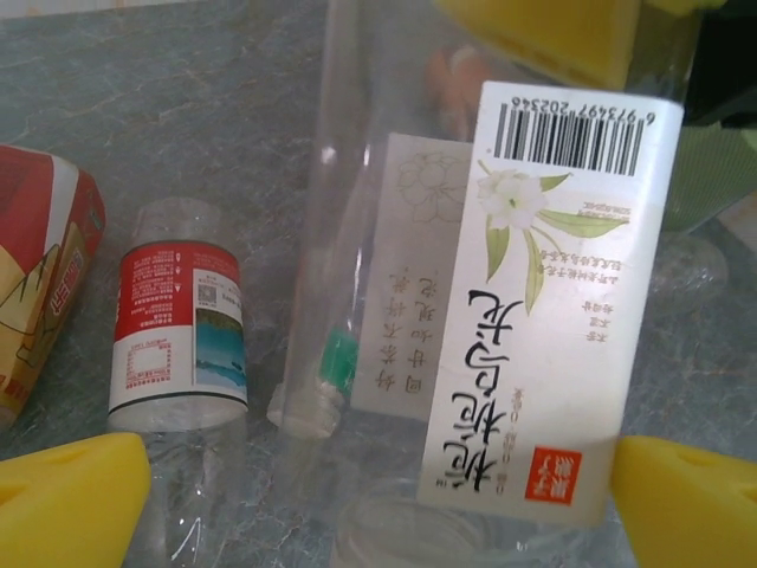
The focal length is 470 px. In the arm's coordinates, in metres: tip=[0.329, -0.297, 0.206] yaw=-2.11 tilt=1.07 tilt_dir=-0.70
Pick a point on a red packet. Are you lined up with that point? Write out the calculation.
Red packet: at (37, 283)
Spot straight below the gripper: (279, 545)
Offset right in the image ≈ -0.139 m
Offset up in the image ≈ 0.106 m
Image right, in the arm's axes = (cos(yaw), sin(yaw)) = (cos(-2.11), sin(-2.11)) = (-0.513, -0.858)
Image up, in the arm's axes = (-sin(yaw), cos(yaw)) = (0.858, -0.513)
Move = offset right × image right + offset up × image up = -0.139 × (-0.513, -0.858) + 0.106 × (0.858, -0.513) = (0.162, 0.065) m
Target = tip + move = (0.329, -0.297) + (0.162, 0.065) = (0.491, -0.232) m
Distance to move = √(0.162² + 0.065²) = 0.175 m
Lined up (within 0.02 m)? 0.175 ≥ 0.02, so no
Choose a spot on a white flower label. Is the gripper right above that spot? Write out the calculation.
White flower label: at (555, 297)
Spot straight below the gripper: (279, 545)
Offset right in the image ≈ 0.024 m
Offset up in the image ≈ 0.022 m
Image right, in the arm's axes = (cos(yaw), sin(yaw)) = (cos(-2.11), sin(-2.11)) = (-0.513, -0.858)
Image up, in the arm's axes = (-sin(yaw), cos(yaw)) = (0.858, -0.513)
Move = offset right × image right + offset up × image up = 0.024 × (-0.513, -0.858) + 0.022 × (0.858, -0.513) = (0.007, -0.032) m
Target = tip + move = (0.329, -0.297) + (0.007, -0.032) = (0.336, -0.329) m
Distance to move = √(0.007² + (-0.032)²) = 0.033 m
Lined up (within 0.02 m)? 0.033 ≥ 0.02, so no
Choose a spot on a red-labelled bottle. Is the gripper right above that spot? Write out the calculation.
Red-labelled bottle: at (176, 343)
Spot straight below the gripper: (279, 545)
Offset right in the image ≈ -0.065 m
Offset up in the image ≈ 0.080 m
Image right, in the arm's axes = (cos(yaw), sin(yaw)) = (cos(-2.11), sin(-2.11)) = (-0.513, -0.858)
Image up, in the arm's axes = (-sin(yaw), cos(yaw)) = (0.858, -0.513)
Move = offset right × image right + offset up × image up = -0.065 × (-0.513, -0.858) + 0.080 × (0.858, -0.513) = (0.102, 0.015) m
Target = tip + move = (0.329, -0.297) + (0.102, 0.015) = (0.431, -0.282) m
Distance to move = √(0.102² + 0.015²) = 0.103 m
Lined up (within 0.02 m)? 0.103 ≥ 0.02, so no
